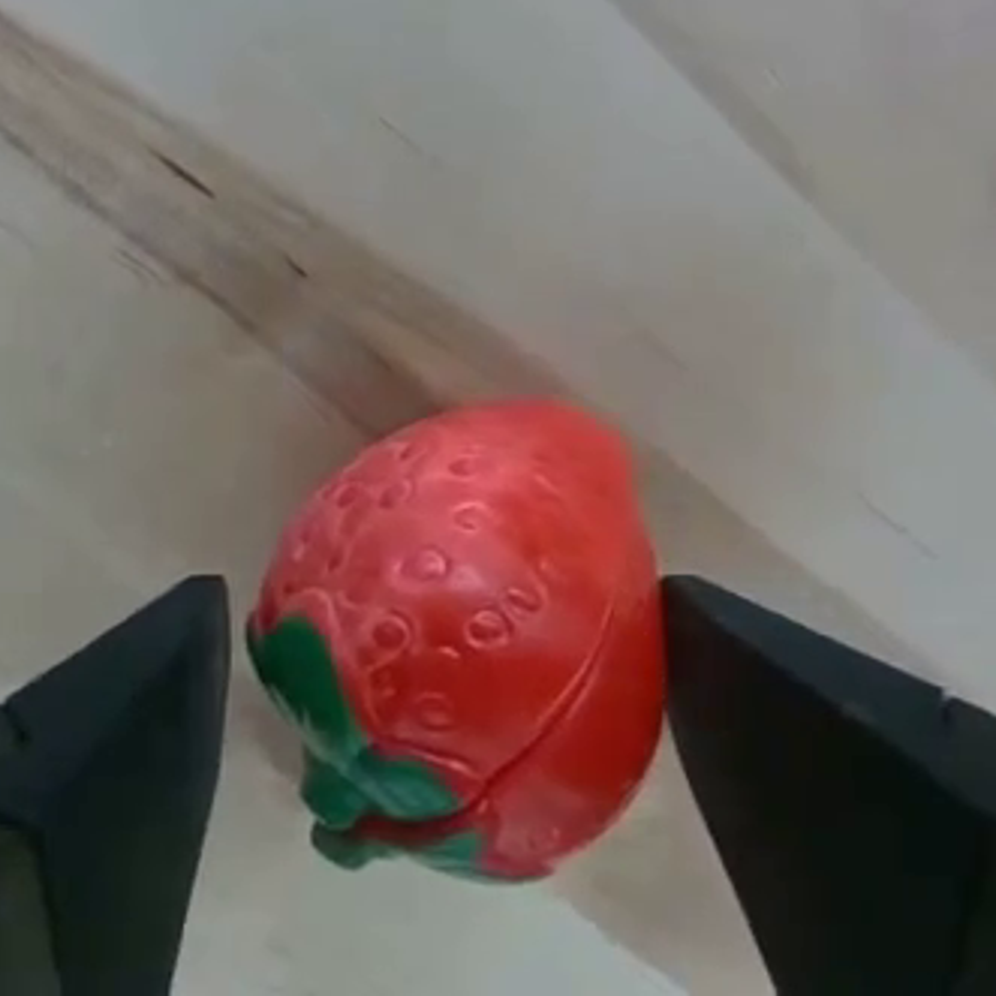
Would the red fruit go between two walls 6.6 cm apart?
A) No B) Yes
B) Yes
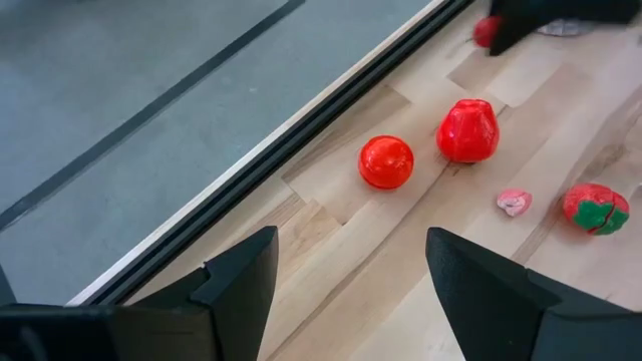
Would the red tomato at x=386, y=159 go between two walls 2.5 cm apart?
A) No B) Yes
A) No
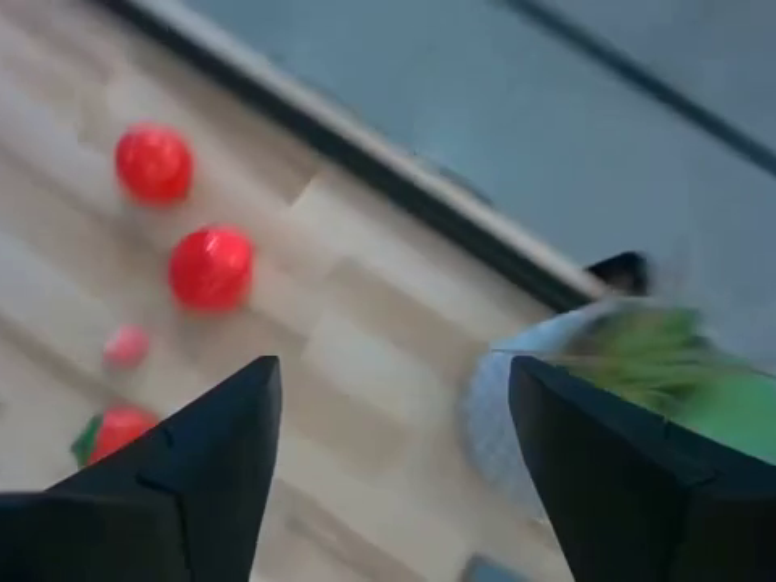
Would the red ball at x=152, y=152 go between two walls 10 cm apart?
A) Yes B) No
A) Yes
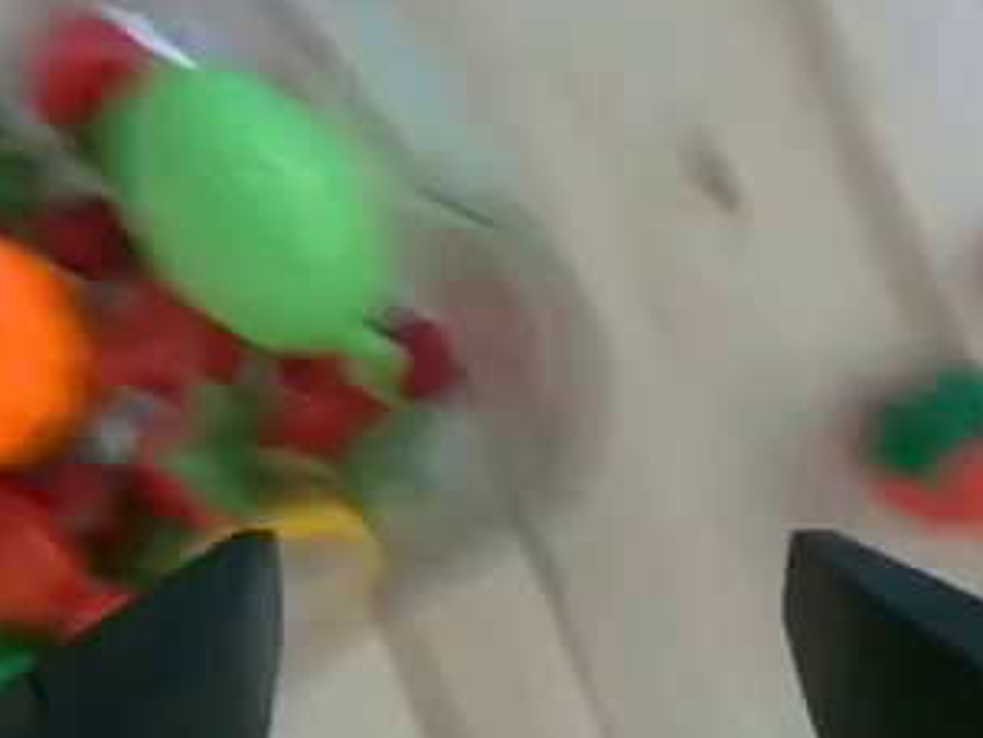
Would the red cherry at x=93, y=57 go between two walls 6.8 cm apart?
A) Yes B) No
A) Yes
